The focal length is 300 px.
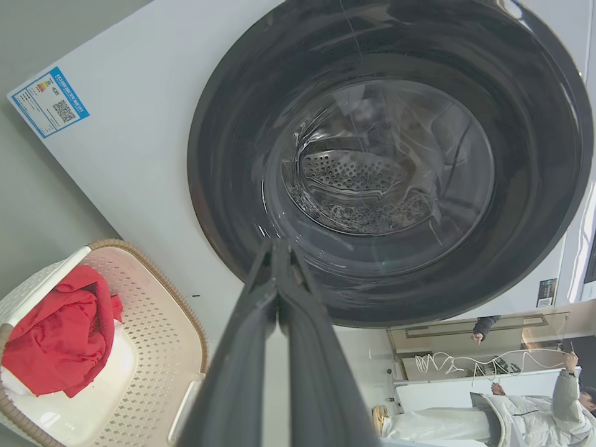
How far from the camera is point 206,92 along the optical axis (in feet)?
1.15

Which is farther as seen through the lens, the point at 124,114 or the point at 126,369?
the point at 126,369

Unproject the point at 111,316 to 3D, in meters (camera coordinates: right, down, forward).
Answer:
(-0.257, 0.129, 0.392)

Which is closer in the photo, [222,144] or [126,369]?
[222,144]

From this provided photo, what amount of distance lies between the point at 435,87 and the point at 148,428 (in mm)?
626

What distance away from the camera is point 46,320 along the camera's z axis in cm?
32.3

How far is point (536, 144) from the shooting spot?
331mm

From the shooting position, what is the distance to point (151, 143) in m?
0.40

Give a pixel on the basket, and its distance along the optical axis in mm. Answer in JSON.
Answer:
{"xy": [156, 347], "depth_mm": 511}

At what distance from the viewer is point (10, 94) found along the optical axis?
397mm

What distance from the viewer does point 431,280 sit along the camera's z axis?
0.48 metres

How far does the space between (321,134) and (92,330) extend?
15.61 inches

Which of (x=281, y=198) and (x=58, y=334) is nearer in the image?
(x=58, y=334)

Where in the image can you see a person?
(529, 410)

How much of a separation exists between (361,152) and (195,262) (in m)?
0.32

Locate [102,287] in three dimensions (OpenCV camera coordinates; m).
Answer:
(-0.267, 0.088, 0.390)

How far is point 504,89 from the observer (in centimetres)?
31.1

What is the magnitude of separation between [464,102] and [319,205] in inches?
8.95

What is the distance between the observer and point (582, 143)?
317 mm
